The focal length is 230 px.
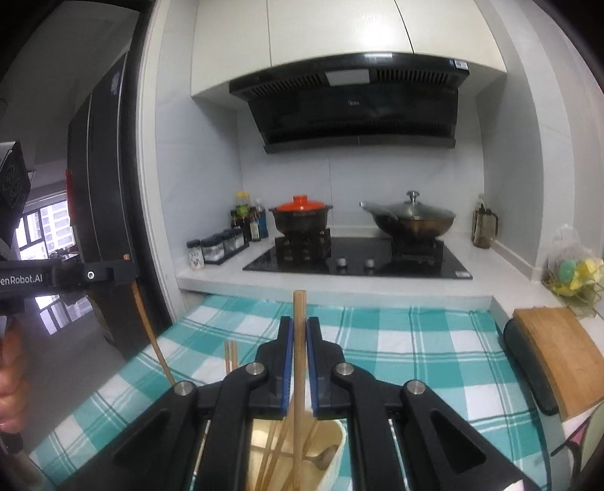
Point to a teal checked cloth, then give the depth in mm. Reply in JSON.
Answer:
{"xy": [415, 359], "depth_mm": 387}

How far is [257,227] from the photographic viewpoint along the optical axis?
1113 millimetres

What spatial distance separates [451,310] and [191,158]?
3.380ft

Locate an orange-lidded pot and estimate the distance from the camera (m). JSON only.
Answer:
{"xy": [300, 217], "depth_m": 0.803}

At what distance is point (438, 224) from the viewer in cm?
62.1

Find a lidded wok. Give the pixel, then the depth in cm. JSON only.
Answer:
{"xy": [409, 219], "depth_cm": 62.5}

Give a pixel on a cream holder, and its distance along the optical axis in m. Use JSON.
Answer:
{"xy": [338, 449], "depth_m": 0.155}

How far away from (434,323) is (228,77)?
1044 mm

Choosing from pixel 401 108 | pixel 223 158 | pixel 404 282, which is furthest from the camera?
pixel 223 158

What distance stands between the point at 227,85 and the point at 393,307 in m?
0.975

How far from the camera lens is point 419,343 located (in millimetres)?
427

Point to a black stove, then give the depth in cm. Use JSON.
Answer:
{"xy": [358, 264], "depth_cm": 72.6}

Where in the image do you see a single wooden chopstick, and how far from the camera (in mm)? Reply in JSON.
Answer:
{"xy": [299, 321], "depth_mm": 126}

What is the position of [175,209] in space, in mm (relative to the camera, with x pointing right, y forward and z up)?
(-447, 749, 189)

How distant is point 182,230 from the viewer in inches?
31.23

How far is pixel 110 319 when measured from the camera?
3.598ft

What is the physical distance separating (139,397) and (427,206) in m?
0.959

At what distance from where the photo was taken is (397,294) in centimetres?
53.8

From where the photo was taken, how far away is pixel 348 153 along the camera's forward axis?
0.972m

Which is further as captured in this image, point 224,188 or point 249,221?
point 249,221

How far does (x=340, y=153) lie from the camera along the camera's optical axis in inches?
38.67

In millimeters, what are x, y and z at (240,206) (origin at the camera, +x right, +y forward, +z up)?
(-273, 1065, 260)

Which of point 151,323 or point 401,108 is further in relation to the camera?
point 151,323
